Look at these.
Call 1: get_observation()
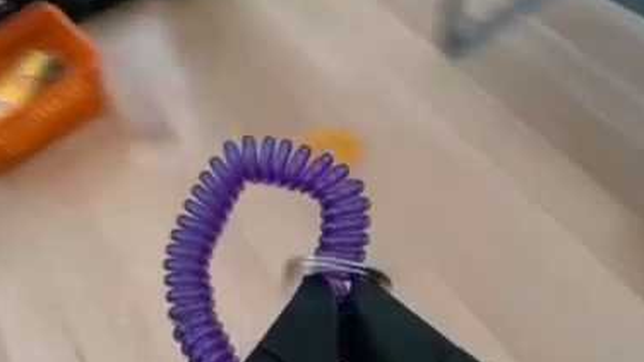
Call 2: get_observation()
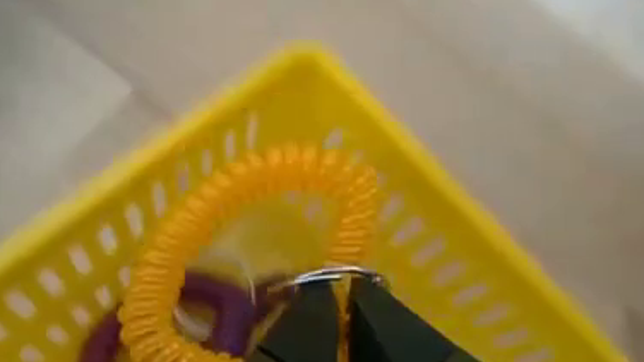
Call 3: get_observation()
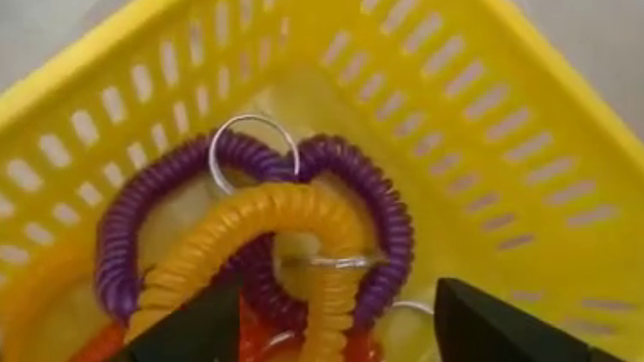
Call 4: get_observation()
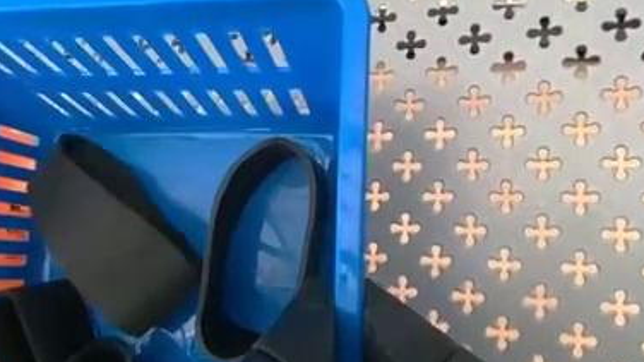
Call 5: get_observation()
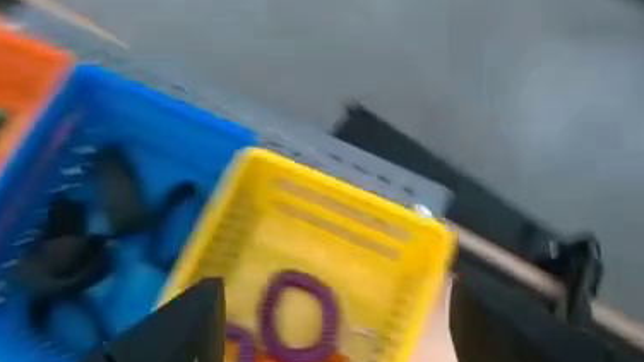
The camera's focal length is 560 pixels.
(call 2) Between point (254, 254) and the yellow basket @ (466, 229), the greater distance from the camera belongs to point (254, 254).
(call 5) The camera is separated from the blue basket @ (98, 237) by 12.2 inches.
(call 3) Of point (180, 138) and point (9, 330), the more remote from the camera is point (180, 138).
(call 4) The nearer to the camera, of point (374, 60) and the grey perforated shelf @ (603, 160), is the grey perforated shelf @ (603, 160).
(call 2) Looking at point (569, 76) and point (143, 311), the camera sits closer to point (143, 311).
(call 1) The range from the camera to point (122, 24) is 22.6 inches.
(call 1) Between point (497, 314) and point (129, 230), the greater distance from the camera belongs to point (129, 230).
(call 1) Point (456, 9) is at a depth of 17.9 inches.
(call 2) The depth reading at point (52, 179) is 6.2 inches.
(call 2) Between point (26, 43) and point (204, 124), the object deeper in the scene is point (26, 43).
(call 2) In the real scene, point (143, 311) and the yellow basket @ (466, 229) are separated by 2.8 inches, point to point.
